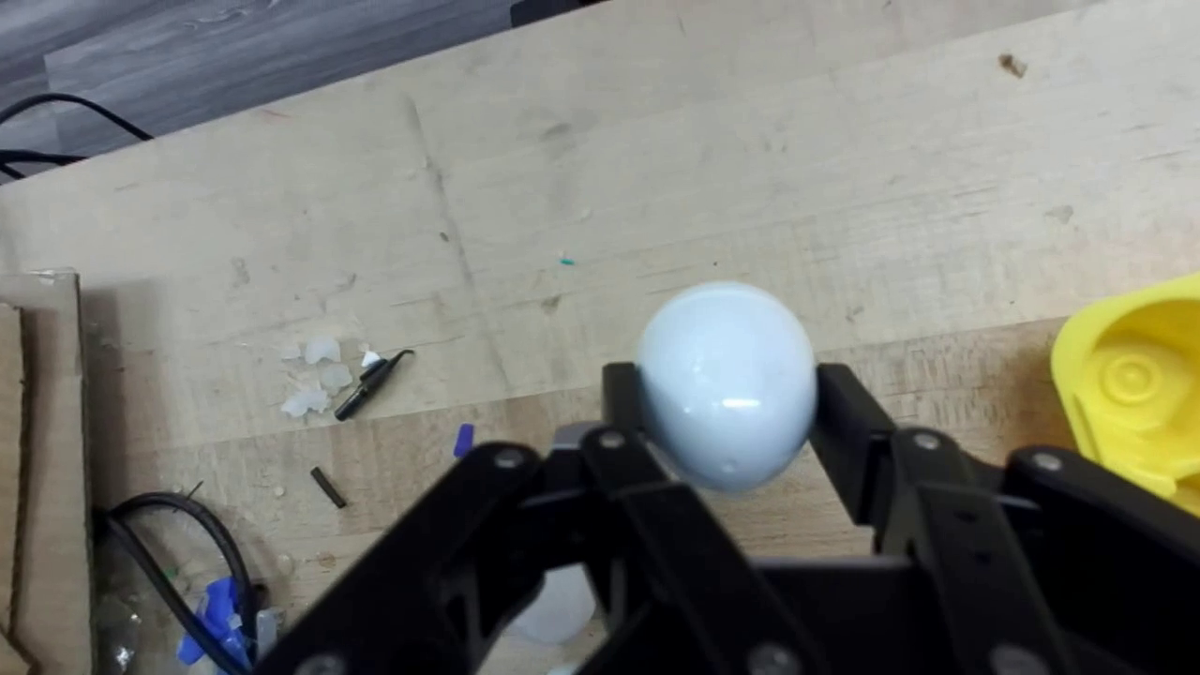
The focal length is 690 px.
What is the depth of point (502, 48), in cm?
25.8
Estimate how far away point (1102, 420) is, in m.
0.20
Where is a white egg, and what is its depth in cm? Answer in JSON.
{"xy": [731, 383], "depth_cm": 15.1}
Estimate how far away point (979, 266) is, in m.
0.22
